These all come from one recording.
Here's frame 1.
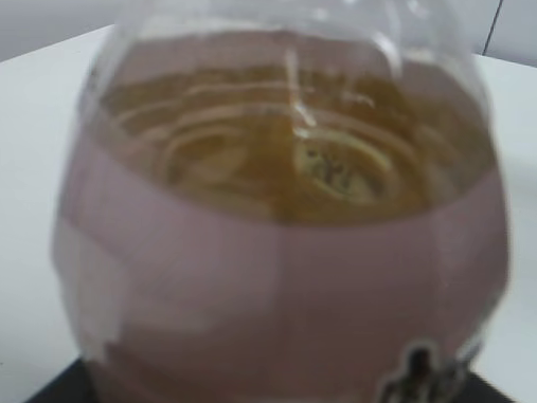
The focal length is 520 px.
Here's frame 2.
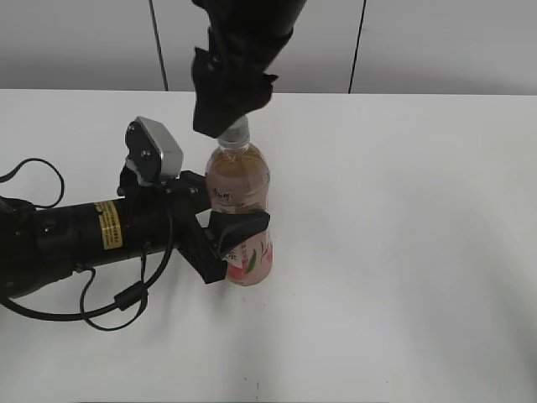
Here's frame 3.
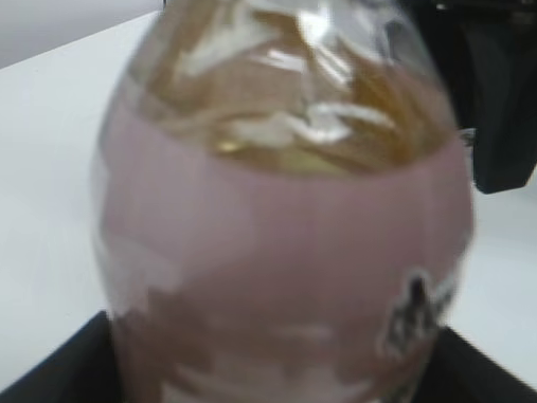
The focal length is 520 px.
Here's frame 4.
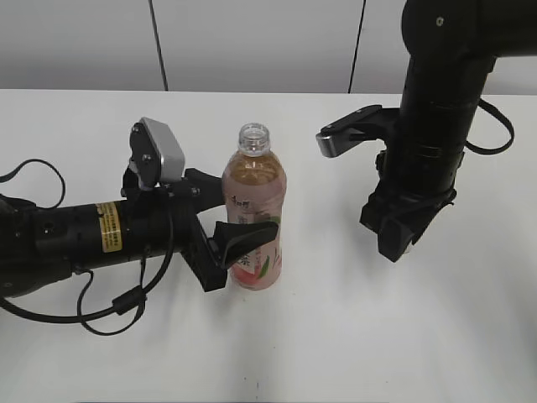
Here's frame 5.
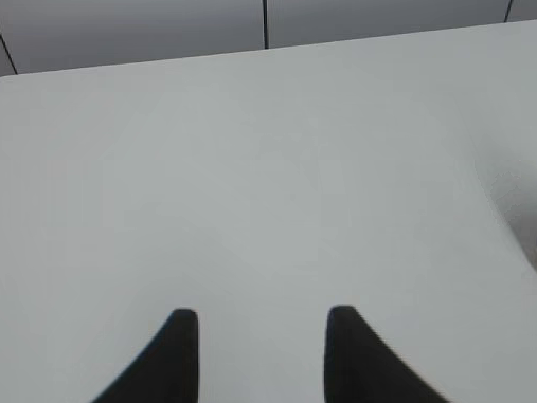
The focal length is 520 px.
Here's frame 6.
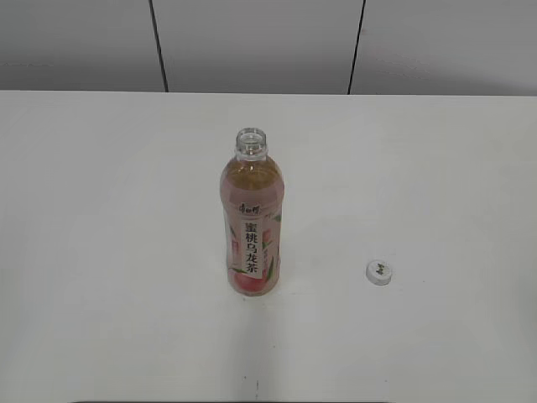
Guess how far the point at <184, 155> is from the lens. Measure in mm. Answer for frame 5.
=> approx. 551 millimetres
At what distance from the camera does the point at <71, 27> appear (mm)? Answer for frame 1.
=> approx. 595 millimetres
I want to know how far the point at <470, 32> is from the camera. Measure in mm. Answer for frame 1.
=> approx. 615 millimetres
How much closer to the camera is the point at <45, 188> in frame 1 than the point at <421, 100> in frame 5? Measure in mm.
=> 313 millimetres
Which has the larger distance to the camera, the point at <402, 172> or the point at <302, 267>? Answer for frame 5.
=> the point at <402, 172>
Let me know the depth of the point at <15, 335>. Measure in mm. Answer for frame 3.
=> approx. 219 millimetres
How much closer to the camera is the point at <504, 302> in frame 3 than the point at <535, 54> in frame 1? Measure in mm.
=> 321 millimetres
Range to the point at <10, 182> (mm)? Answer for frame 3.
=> approx. 308 millimetres
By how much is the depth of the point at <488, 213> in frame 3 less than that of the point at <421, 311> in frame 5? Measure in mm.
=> 73 millimetres
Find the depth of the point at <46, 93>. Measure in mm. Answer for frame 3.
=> approx. 414 millimetres
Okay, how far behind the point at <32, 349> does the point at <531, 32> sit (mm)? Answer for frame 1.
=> approx. 377 millimetres
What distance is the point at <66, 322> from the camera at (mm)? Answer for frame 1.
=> approx. 221 millimetres
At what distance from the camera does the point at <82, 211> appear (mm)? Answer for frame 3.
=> approx. 294 millimetres
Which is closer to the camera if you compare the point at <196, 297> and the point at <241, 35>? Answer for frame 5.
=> the point at <196, 297>
